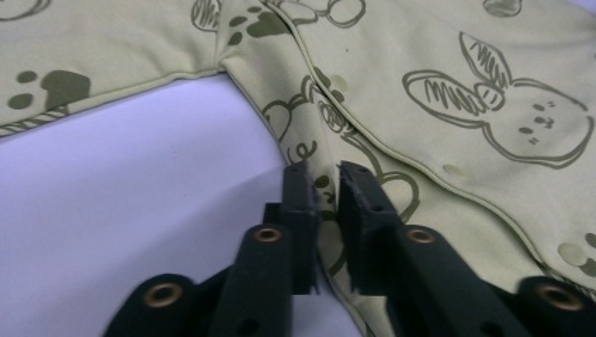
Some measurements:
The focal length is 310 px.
distance camera the spot at (x=142, y=240)
Answer in millimetres.
about 101 millimetres
What's the distance to the onesie seen at (x=436, y=141) from the camera position? Answer in millimetres.
about 133 millimetres
Tell me how far into the scene the spot at (x=541, y=306) sits, measured from the camera. Answer in millimetres.
about 53 millimetres
What's the camera depth reading for the spot at (x=325, y=313)? Answer in millimetres.
about 101 millimetres
Depth estimate for the spot at (x=108, y=257), please. Answer in millimetres.
about 97 millimetres
What's the range from the camera to the spot at (x=353, y=172)? Answer in millimetres.
about 92 millimetres
